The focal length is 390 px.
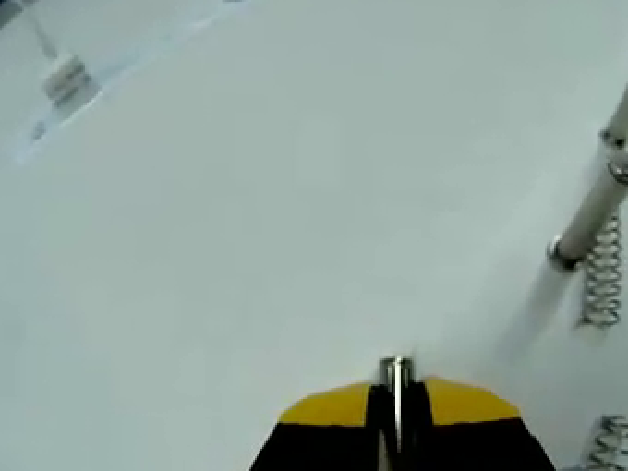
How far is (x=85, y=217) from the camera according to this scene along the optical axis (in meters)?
0.191

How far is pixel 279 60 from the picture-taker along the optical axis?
0.750ft

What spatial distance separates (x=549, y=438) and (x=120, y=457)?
159 millimetres

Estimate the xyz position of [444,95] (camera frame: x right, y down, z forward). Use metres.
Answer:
(0.067, -0.074, 0.190)

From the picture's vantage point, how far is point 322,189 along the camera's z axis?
172mm

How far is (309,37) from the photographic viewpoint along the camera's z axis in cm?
23.7

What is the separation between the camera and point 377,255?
5.95 inches

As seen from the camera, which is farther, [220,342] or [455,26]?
[455,26]

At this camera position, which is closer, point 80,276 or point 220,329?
point 220,329

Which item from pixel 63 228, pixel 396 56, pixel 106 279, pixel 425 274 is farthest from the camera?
pixel 396 56

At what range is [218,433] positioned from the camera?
0.127 m

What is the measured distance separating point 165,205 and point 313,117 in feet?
0.286

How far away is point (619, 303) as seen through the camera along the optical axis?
119mm

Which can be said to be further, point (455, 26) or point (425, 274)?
point (455, 26)

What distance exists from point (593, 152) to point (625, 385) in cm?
11.5

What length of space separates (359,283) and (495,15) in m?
0.221

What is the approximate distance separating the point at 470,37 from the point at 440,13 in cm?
3.7

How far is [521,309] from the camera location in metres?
0.128

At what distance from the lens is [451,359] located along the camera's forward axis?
126mm

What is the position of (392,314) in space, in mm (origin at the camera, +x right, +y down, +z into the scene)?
(28, 29, 138)

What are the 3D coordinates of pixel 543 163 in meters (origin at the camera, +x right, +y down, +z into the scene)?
(0.106, -0.033, 0.158)

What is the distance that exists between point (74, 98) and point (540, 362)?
317mm

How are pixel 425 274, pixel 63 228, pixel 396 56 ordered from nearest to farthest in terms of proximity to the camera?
pixel 425 274 → pixel 63 228 → pixel 396 56
